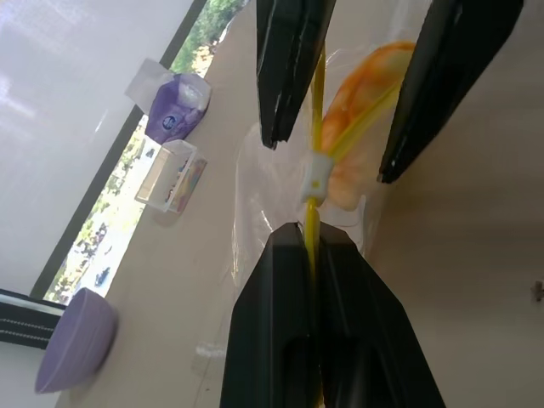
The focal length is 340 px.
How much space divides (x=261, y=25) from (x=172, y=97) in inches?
17.34

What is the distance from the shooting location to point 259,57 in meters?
0.08

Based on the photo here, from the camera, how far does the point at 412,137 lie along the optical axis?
8.3 centimetres

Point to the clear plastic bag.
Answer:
(281, 170)

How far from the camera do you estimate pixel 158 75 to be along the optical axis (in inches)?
19.03

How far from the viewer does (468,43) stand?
7.0cm

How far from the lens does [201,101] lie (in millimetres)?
474

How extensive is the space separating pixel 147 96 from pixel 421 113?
0.48 meters

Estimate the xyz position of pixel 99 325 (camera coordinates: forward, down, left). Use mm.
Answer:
(385, 140, 199)

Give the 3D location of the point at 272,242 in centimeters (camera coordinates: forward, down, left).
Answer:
(7.9, 0.9, 0.0)

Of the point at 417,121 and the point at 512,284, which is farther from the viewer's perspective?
the point at 512,284

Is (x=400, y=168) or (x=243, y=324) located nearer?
(x=243, y=324)

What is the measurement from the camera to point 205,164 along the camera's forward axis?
15.29 inches

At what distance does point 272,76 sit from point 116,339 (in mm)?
400

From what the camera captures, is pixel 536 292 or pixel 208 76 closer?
pixel 536 292

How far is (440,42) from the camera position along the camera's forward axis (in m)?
0.07

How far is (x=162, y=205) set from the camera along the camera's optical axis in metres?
0.42

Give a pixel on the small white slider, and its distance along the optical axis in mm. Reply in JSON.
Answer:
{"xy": [315, 177], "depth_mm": 90}

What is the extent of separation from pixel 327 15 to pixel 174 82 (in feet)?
1.49
